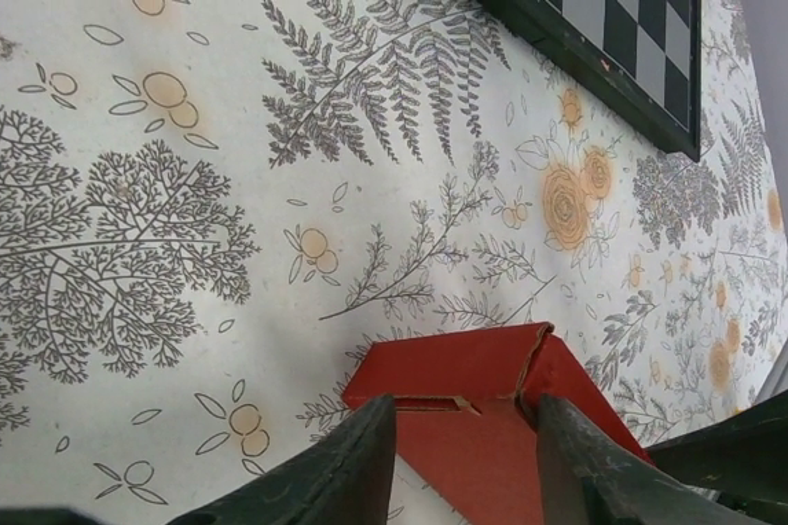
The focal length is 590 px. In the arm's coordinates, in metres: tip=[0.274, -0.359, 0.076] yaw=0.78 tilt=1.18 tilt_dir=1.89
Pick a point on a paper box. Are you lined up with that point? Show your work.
Paper box: pixel (464, 378)
Going straight down, the gripper lands at: (319, 407)
Offset right in the image ≈ 0.008 m
Offset up in the image ≈ 0.009 m
Image right, in the arm's axes = (cos(yaw), sin(yaw)) = (cos(0.78), sin(0.78)) = (0.711, 0.703)
Image up, in the arm's axes = (-sin(yaw), cos(yaw)) = (-0.703, 0.711)
Move = offset right · image right + offset up · image up = 0.008 · (0.711, 0.703) + 0.009 · (-0.703, 0.711) = (-0.001, 0.012) m
Goal = tip + move = (0.274, -0.359) + (-0.001, 0.012) = (0.273, -0.347) m
Length of the move = √((-0.001)² + 0.012²) = 0.012 m
Lined up (within 0.02 m)? 0.012 < 0.02, so yes
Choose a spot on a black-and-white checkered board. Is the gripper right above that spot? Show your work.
Black-and-white checkered board: pixel (638, 28)
Going straight down, the gripper lands at: (319, 407)
Offset right in the image ≈ 0.181 m
Offset up in the image ≈ 0.211 m
Image right, in the arm's axes = (cos(yaw), sin(yaw)) = (cos(0.78), sin(0.78)) = (0.711, 0.703)
Image up, in the arm's axes = (-sin(yaw), cos(yaw)) = (-0.703, 0.711)
Move = offset right · image right + offset up · image up = 0.181 · (0.711, 0.703) + 0.211 · (-0.703, 0.711) = (-0.020, 0.277) m
Goal = tip + move = (0.274, -0.359) + (-0.020, 0.277) = (0.254, -0.082) m
Length of the move = √((-0.020)² + 0.277²) = 0.278 m
Lined up (within 0.02 m)? 0.278 ≥ 0.02, so no
